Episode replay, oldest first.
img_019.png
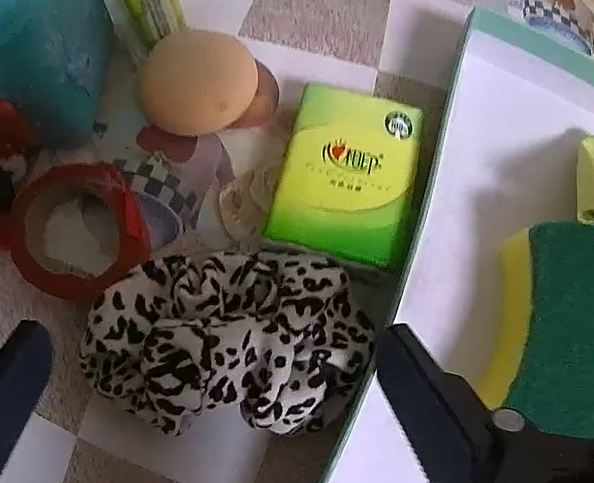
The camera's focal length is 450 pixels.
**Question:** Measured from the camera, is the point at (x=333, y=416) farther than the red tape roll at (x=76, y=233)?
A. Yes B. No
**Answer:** B

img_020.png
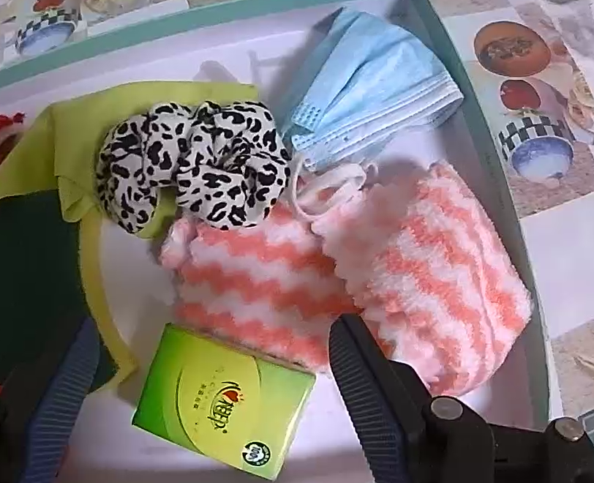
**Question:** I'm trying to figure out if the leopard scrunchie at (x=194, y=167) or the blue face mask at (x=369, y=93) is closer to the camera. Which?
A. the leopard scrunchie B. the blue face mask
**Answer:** A

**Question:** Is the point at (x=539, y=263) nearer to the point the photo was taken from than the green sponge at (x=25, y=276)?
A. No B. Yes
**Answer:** A

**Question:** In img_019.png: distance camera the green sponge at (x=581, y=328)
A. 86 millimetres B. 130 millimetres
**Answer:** B

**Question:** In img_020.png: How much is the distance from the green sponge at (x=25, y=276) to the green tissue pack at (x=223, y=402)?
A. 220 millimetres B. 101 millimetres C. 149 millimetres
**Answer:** B

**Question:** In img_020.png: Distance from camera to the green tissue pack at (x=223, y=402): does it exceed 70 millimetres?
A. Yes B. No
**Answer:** A

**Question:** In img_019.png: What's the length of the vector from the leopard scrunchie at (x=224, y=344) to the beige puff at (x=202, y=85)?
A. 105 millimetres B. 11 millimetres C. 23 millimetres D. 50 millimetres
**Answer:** A

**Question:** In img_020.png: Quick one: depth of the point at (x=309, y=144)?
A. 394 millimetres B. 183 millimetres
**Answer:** B

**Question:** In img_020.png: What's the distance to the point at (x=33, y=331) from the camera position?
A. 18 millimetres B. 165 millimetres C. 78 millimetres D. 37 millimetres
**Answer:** B

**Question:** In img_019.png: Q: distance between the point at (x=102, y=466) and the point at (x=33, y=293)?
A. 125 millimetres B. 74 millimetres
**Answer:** B

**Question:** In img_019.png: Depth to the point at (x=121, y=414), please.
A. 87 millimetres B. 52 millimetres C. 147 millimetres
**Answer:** C

